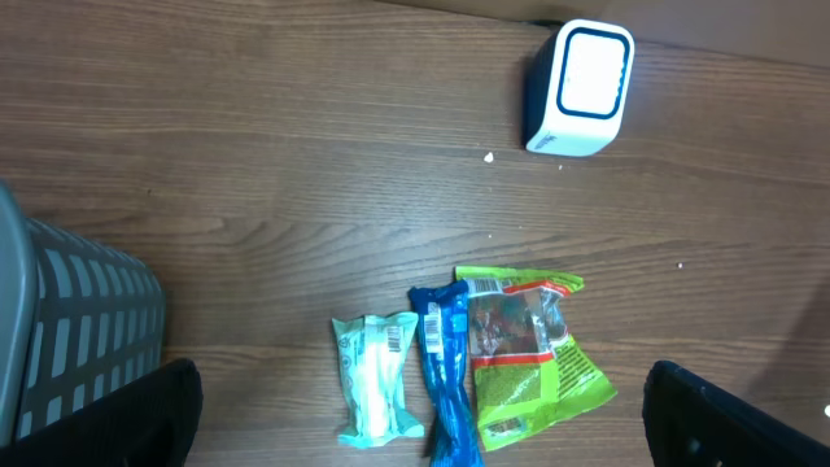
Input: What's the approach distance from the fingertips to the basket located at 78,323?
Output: Roughly 10.0 cm
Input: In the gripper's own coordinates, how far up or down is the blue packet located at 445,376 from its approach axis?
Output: 23.2 cm down
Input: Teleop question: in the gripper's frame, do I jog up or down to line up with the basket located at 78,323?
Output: Down
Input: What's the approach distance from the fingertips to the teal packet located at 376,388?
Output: Roughly 21.7 cm
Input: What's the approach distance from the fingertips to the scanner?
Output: Roughly 38.1 cm
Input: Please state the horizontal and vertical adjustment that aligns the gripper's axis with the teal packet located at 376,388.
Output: 3.7 cm to the left, 22.7 cm down
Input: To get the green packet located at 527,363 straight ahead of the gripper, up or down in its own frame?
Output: Down
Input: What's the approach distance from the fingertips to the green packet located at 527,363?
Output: Roughly 24.7 cm
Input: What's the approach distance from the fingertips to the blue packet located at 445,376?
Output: Roughly 23.7 cm
